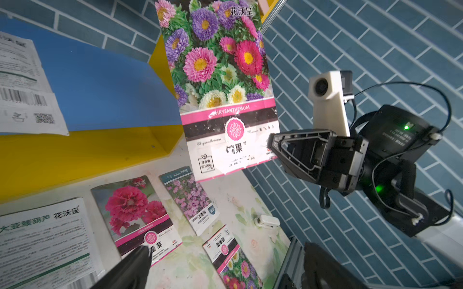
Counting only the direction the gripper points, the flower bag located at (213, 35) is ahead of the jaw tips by 5.8 in.
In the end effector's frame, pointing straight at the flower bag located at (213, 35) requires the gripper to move up.
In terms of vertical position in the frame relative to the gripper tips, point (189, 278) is further down.
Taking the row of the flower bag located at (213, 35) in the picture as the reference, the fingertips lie below it.
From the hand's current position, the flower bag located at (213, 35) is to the left.
